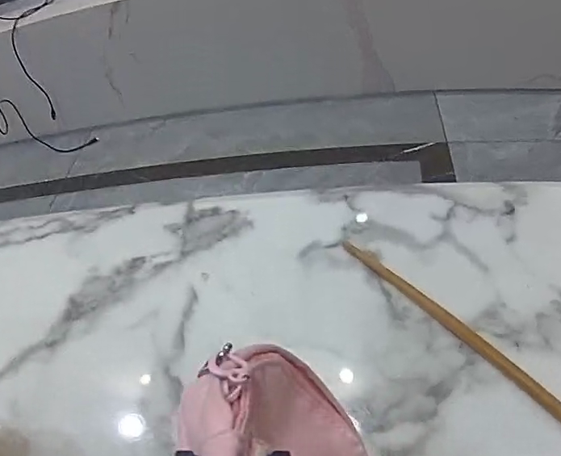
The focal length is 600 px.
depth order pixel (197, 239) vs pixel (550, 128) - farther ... Pixel (550, 128)
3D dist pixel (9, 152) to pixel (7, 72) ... 214 mm
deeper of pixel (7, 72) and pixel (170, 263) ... Pixel (7, 72)
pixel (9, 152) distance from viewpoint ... 1396 mm
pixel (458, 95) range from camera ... 1240 mm
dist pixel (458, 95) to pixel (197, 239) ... 999 mm
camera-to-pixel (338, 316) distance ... 322 mm
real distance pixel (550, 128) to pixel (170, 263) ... 979 mm
